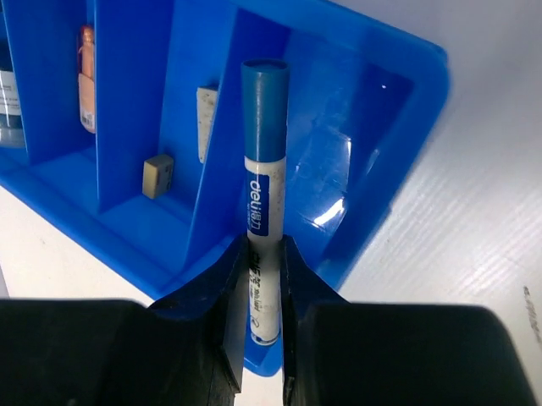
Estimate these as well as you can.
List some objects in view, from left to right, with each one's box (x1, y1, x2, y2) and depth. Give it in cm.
1. blue plastic tray: [0, 0, 449, 298], 28.4 cm
2. small orange bottle: [78, 25, 96, 134], 26.3 cm
3. small beige block: [142, 154, 174, 199], 26.1 cm
4. white eraser: [196, 87, 218, 163], 21.7 cm

